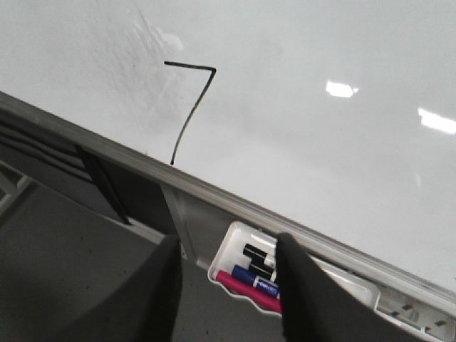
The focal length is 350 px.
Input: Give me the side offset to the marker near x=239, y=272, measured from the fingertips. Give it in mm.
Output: The lateral move that lines the hand up with the marker near x=239, y=272 is 15mm right.
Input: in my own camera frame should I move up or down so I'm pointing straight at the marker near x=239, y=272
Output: In this camera frame, the fingers aim at the marker near x=239, y=272 once they move down.
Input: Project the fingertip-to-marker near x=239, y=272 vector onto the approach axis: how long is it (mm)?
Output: In the gripper's forward direction, the gap from the tips to the marker near x=239, y=272 measures 278mm.
